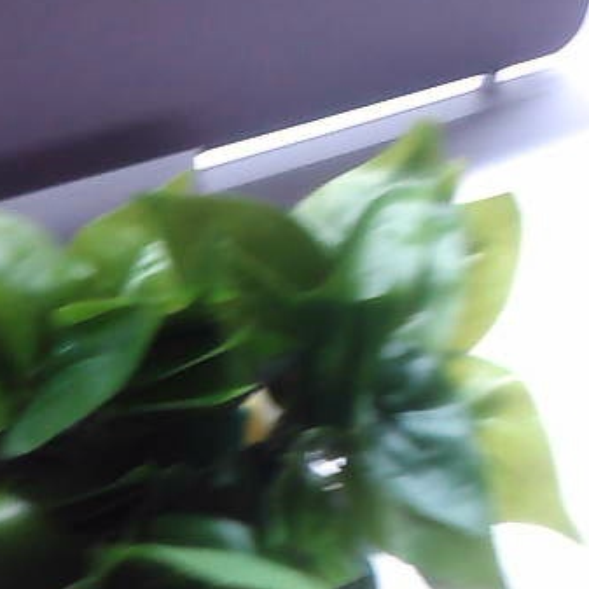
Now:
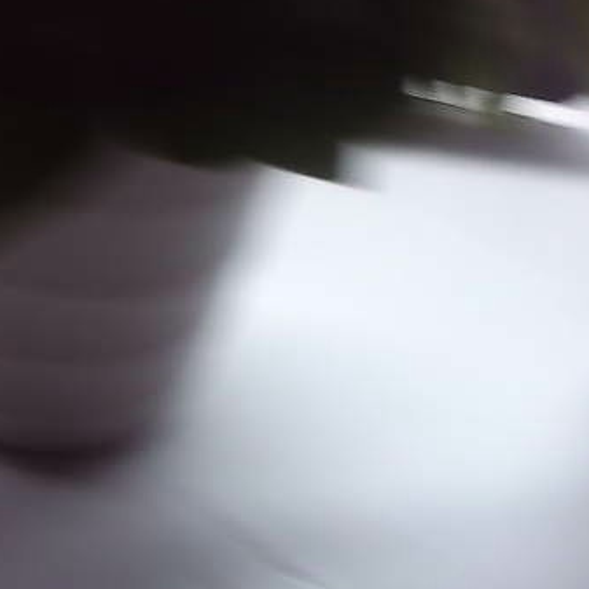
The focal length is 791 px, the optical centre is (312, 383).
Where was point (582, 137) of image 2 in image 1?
[551, 90]
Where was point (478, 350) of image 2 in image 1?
hidden
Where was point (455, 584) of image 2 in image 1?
out of view
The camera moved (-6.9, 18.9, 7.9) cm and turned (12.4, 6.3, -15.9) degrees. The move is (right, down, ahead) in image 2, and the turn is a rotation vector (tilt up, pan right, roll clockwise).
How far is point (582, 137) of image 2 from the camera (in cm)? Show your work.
Match in image 1: (551, 90)
Lens distortion: small
With the camera's turn undone = (551, 90) rotated by (-12.4, -6.3, 15.9) degrees = (494, 335)
Disparity in y = 335 - 137 = 198 px
Pixels from centre = 335 - 383 = -48 px
Depth = (focal length · move down - pixels from centre · move ahead) / disparity = (791 · 18.9 - (-48) · 7.9) / 198 = (14949.9 - (-379.2)) / 198 = 15329.1 / 198 = 77.4 cm
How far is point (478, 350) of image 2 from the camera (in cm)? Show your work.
Match in image 1: hidden, so can't triangulate
Depth by eye ≈ 41.2 cm
